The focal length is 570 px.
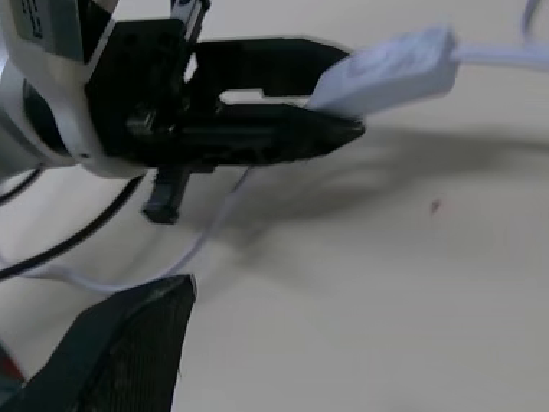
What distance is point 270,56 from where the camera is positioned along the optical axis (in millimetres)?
255

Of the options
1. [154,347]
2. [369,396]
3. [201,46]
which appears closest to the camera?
[154,347]

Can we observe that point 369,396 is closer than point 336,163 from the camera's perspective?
Yes

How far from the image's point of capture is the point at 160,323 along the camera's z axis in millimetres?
86

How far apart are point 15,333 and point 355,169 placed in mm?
205

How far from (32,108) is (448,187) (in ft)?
0.58

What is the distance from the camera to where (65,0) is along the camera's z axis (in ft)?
0.56

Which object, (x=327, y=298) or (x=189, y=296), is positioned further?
(x=327, y=298)

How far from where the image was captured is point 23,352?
12.05 inches

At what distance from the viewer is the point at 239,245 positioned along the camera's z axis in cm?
26.8

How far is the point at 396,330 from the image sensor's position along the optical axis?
200mm

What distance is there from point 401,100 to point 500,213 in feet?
0.19

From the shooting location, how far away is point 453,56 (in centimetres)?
19.7

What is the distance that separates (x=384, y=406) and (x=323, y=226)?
3.51 inches

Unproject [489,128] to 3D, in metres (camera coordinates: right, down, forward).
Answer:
(0.091, -0.033, 0.235)

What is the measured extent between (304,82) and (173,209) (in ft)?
0.26

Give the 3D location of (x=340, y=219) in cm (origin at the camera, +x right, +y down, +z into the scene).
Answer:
(2.9, 0.6, 24.7)

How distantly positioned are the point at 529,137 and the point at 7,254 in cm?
30.3

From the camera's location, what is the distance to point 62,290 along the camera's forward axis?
319mm

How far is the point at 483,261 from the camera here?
19.9cm

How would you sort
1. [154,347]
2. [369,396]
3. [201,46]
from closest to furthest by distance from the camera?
[154,347], [369,396], [201,46]

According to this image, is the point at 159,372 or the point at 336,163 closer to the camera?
the point at 159,372

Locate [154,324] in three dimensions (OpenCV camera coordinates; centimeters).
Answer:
(-1.7, 1.7, 8.3)
